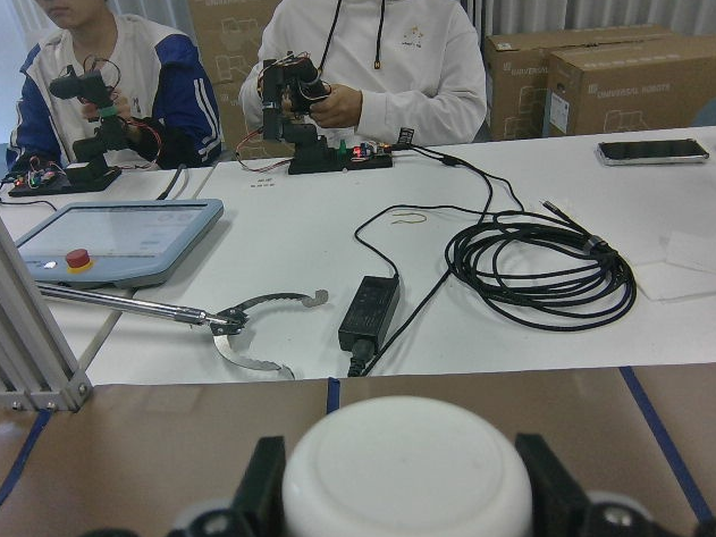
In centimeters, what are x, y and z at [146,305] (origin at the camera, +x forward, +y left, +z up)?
(64.1, 25.6, -4.5)

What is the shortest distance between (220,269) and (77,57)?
2.878ft

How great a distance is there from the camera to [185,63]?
134.8 centimetres

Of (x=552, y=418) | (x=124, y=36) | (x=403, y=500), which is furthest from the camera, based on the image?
(x=124, y=36)

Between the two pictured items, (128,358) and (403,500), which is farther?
(128,358)

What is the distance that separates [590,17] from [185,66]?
8.403 ft

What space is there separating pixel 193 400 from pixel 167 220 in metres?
0.45

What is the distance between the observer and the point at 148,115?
1.34 m

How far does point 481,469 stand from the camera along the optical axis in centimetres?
12.9

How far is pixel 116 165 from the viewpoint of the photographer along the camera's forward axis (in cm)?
108.8

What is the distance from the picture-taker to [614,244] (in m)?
0.71

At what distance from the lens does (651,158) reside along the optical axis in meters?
0.90

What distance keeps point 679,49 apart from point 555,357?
2511 millimetres

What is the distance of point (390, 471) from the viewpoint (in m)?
0.13

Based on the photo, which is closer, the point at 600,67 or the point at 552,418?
the point at 552,418

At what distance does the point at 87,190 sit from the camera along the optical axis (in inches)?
40.10

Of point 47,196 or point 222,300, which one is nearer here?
point 222,300

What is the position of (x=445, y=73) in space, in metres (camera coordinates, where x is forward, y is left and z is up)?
(1.258, -0.208, 0.465)

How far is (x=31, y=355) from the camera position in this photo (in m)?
0.41

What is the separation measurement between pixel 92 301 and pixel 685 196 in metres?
0.85

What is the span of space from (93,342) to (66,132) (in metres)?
0.90

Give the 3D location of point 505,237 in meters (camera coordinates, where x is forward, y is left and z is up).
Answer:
(0.730, -0.204, 0.042)

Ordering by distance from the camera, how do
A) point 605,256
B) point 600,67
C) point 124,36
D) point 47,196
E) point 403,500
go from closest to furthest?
point 403,500 < point 605,256 < point 47,196 < point 124,36 < point 600,67
